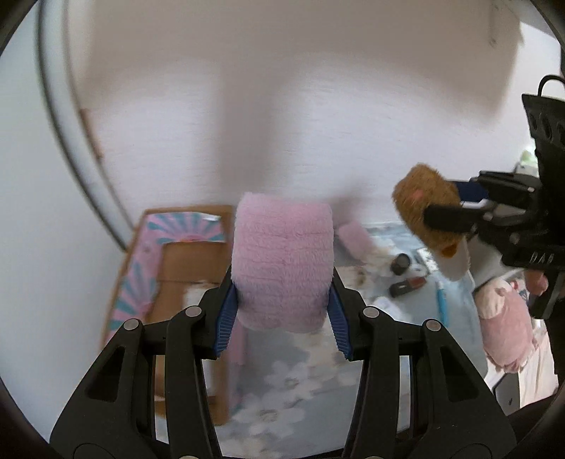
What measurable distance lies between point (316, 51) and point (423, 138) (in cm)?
22.2

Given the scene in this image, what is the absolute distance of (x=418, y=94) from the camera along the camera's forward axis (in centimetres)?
22.8

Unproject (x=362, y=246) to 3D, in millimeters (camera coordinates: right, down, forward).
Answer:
(156, 47, 403)

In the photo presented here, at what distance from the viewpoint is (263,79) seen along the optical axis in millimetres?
221

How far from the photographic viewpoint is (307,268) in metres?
0.104

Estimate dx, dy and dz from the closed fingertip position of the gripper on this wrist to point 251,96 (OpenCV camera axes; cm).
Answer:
(-3.8, -19.1, 10.6)

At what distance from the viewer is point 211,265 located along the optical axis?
15.06 inches

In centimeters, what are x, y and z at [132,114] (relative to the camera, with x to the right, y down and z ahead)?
(-20.7, -14.9, 22.1)

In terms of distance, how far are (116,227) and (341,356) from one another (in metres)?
0.444

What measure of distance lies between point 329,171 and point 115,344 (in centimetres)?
33.9

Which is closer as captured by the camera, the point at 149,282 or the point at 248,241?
the point at 248,241

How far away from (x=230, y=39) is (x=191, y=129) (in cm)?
13.2

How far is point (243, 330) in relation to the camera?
30.4cm

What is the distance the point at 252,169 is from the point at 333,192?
145 mm

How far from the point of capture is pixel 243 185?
34.4cm

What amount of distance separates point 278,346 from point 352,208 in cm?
27.8

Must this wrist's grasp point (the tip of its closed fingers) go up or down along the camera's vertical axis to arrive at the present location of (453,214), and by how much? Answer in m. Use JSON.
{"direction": "up", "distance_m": 0.040}

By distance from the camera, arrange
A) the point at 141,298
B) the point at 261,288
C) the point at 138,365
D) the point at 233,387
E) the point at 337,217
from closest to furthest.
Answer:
the point at 138,365, the point at 261,288, the point at 233,387, the point at 141,298, the point at 337,217

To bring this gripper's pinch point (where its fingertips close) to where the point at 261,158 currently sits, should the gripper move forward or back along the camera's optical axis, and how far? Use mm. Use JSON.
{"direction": "forward", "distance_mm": 179}

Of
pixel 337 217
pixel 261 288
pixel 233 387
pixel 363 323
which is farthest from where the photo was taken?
pixel 337 217

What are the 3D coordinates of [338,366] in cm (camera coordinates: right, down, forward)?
(8.5, 21.8, 26.9)

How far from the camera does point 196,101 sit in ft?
0.757

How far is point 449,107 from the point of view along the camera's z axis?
234mm

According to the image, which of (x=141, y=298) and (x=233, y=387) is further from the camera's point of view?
(x=141, y=298)

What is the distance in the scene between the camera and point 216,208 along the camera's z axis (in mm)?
367

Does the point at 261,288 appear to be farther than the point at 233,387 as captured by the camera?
No

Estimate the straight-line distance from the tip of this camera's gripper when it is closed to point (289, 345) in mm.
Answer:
225
